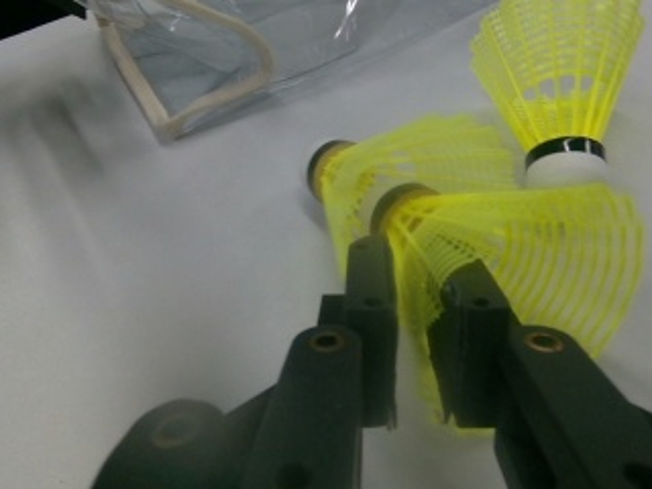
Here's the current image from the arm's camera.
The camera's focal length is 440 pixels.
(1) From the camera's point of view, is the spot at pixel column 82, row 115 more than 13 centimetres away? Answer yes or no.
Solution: yes
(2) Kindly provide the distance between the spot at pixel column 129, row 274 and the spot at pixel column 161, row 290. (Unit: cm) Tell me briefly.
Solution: Estimated: 2.0 centimetres.
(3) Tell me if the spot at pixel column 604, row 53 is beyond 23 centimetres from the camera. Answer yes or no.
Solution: no
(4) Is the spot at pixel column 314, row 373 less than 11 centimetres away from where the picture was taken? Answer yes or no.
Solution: yes
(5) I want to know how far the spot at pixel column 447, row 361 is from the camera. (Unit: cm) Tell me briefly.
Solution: The depth is 7.9 centimetres.
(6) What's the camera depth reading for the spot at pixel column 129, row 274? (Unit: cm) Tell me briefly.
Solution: The depth is 18.7 centimetres.
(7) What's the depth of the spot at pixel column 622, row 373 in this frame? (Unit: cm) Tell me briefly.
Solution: 11.5 centimetres.
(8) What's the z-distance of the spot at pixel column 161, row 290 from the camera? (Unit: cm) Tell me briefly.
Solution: It's about 17.6 centimetres away.
